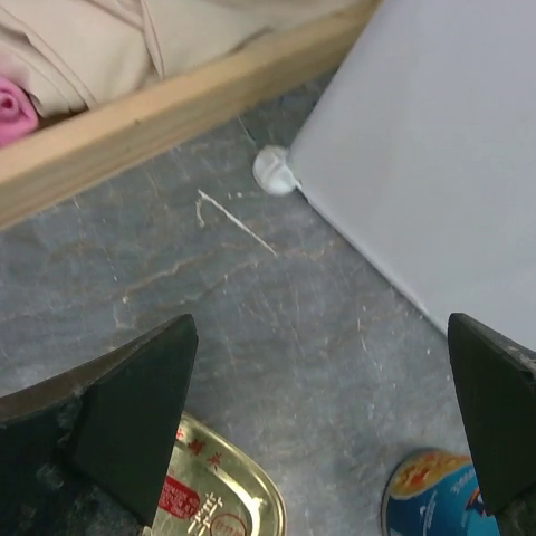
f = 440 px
> If the image is split into two equal columns numbered 0 and 1 from the left, which holds the can located at (432, 494), column 1 or column 0?
A. column 1
B. column 0
A
> To measure how far the can located at (432, 494) is from the gripper, holding the tape's zero end at the gripper, which way would the tape run as seen from the camera, left or right?
A. right
B. left
A
